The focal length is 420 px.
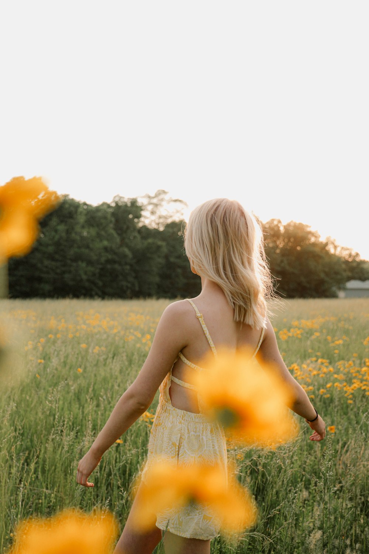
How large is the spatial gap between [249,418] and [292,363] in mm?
3227

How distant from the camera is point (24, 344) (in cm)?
504

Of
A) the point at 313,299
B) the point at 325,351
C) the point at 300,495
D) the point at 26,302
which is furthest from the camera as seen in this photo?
the point at 313,299

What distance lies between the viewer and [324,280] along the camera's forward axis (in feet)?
157

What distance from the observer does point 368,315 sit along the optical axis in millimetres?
12172

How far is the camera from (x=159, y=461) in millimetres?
1518

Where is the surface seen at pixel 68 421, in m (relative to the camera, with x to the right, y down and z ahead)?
(-0.86, 1.07, 3.12)

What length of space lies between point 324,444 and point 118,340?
432cm

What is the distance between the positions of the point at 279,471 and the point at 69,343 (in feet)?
13.8

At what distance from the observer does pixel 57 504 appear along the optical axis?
2.16 meters

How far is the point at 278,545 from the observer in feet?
6.60

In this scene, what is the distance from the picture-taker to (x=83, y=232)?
32594 millimetres

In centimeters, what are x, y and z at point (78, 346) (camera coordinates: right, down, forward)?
(-152, 99, 599)

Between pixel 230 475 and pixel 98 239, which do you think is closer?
pixel 230 475

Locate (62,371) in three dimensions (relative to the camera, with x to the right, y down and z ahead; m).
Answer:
(-1.28, 0.99, 4.38)

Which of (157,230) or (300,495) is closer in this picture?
(300,495)

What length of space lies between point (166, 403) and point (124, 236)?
35.7 metres

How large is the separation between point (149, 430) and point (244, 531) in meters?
1.09

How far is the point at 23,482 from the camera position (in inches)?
90.4

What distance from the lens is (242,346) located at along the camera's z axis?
1.63m

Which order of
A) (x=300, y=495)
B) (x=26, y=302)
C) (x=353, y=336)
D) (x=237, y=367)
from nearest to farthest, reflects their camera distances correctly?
(x=237, y=367), (x=300, y=495), (x=353, y=336), (x=26, y=302)

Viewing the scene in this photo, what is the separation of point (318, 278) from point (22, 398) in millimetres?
46796

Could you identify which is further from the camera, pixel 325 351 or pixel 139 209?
pixel 139 209
